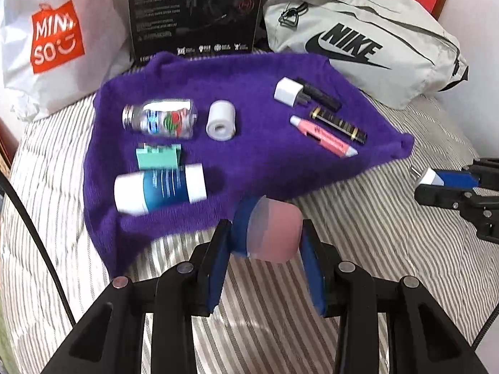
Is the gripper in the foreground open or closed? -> It is partly open, with its jaws around a pink and blue object.
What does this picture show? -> It shows a black gripper with blue tips holding a pink and blue object in front of a purple cloth scattered with small items.
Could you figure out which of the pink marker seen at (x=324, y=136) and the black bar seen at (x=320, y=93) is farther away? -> From the camera's viewpoint, the farther of the pink marker seen at (x=324, y=136) and the black bar seen at (x=320, y=93) is the black bar.
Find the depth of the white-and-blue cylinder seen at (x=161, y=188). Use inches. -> Looking through the camera, the white-and-blue cylinder seen at (x=161, y=188) is about 5.9 inches away.
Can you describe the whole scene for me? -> A purple cloth lies on a striped fabric surface with small items on it, including a white-and-blue bottle, a clear jar, a teal clip, a white roll and a few stick-shaped objects. Behind it are a white bag with a red Miniso logo, a black box and a pale Nike bag. In the foreground, black gripper jaws with blue tips are around a pink and blue object, and part of another black mechanical arm shows at the right.
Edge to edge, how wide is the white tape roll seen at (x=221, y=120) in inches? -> To fit around the white tape roll seen at (x=221, y=120), the fingers should spread 1.1 inches.
